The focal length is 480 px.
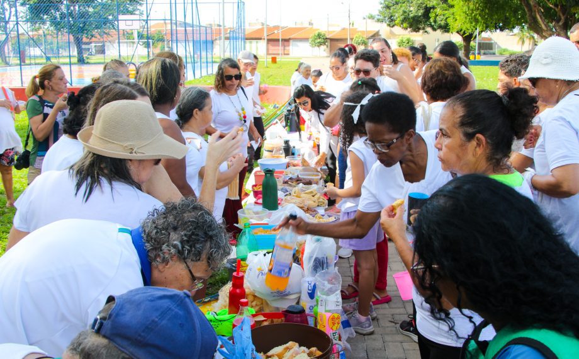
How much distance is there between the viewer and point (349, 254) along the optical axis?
17.7 feet

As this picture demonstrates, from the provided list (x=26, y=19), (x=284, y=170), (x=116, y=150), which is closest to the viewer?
(x=116, y=150)

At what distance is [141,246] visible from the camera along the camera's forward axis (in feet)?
5.79

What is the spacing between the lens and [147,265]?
5.78 ft

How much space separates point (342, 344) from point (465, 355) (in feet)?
5.08

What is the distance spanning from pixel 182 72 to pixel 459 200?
16.2 ft

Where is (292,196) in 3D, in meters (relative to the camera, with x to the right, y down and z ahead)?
(0.03, 0.17, 4.83)

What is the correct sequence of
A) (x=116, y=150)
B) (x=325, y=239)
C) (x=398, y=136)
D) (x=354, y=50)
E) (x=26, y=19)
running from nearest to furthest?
1. (x=116, y=150)
2. (x=398, y=136)
3. (x=325, y=239)
4. (x=354, y=50)
5. (x=26, y=19)

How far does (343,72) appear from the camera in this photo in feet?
25.3

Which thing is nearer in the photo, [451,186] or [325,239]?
[451,186]

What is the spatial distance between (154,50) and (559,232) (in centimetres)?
2433

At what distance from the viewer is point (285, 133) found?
7242 mm

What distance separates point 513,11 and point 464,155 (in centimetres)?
3152

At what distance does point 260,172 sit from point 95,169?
134 inches

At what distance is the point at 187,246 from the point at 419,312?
1250mm

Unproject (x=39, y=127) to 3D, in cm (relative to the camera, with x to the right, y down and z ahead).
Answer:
(-272, -57, 522)

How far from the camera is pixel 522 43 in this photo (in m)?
74.7

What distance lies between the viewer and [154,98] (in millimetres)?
3502

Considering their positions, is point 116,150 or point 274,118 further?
point 274,118

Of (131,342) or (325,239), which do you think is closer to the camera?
(131,342)

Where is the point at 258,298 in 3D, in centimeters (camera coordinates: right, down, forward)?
(-19, 75, 302)

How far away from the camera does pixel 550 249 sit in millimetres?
1156

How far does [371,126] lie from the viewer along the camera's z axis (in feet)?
9.15
